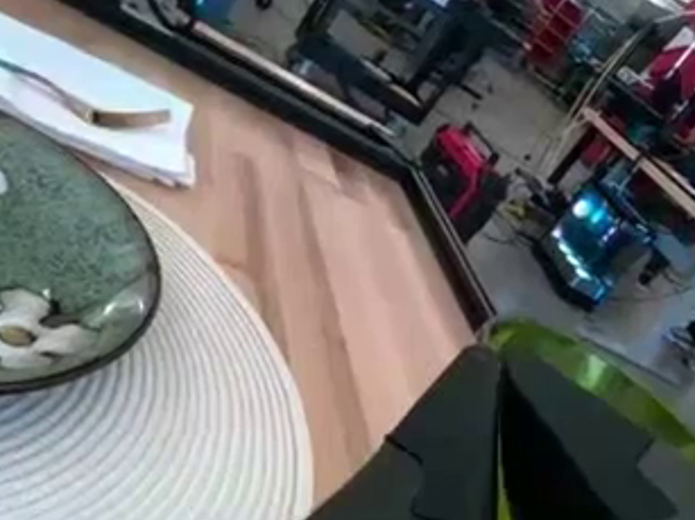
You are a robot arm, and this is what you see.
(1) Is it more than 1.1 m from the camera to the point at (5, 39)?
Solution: no
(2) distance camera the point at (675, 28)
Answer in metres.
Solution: 4.27 m
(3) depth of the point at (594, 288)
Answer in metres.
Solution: 3.70 m
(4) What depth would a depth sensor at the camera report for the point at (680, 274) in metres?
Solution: 3.64 m
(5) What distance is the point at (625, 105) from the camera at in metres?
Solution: 3.94 m
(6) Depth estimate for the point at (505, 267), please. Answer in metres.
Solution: 3.65 m
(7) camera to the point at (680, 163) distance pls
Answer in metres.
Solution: 3.73 m
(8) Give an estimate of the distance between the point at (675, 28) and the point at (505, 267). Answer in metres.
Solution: 1.97 m
